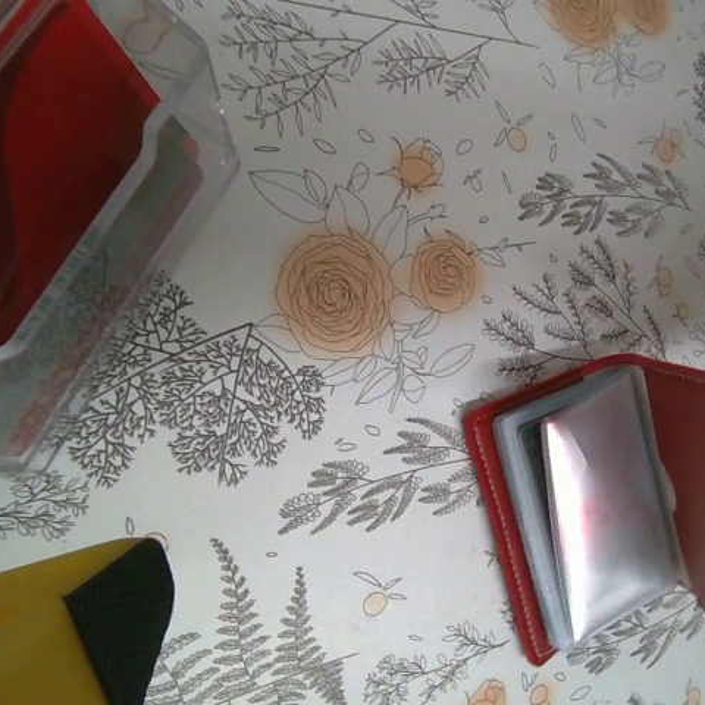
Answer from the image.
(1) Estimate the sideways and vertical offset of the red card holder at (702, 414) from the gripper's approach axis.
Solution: 88 mm right; 30 mm down.
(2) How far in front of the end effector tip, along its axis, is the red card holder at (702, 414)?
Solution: ~94 mm.
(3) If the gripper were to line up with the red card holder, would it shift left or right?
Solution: Right.
